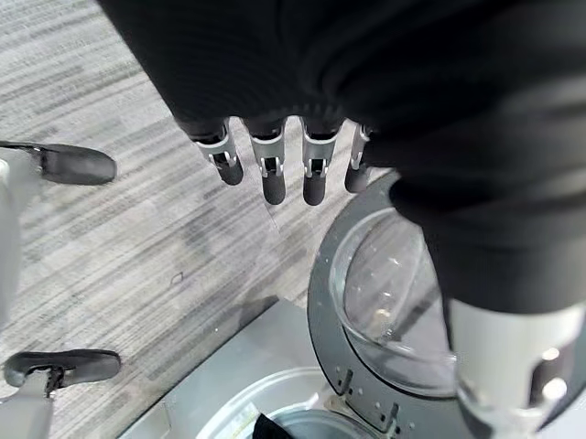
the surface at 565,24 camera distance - 1.5in
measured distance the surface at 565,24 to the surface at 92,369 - 28.1in
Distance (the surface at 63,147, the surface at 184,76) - 20.9in
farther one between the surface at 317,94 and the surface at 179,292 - The surface at 179,292
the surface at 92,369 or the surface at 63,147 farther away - The surface at 92,369
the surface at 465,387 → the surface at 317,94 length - 3.5in
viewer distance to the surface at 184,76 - 2.9in
